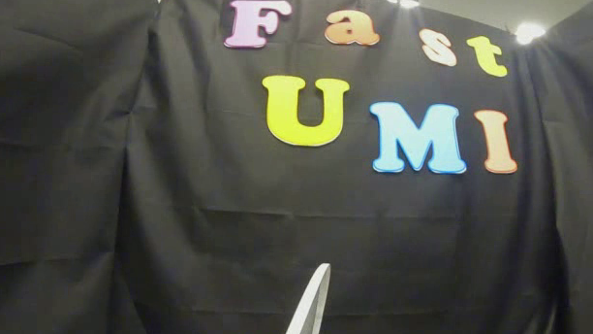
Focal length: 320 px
what is distance of pixel 411,49 to the camera
Measure in m. Tell me briefly.
Close to 1.34m.
For my depth test, please say which of pixel 491,285 and pixel 401,62 is the farther object. Answer in a sentence.
Pixel 401,62, it's more distant.
How much distance separates the camera from pixel 344,19 (m)? Tell me briefly.
1.40m.
please estimate depth for pixel 154,244
Measure in m. Answer in a sentence.
It's about 0.97m away.
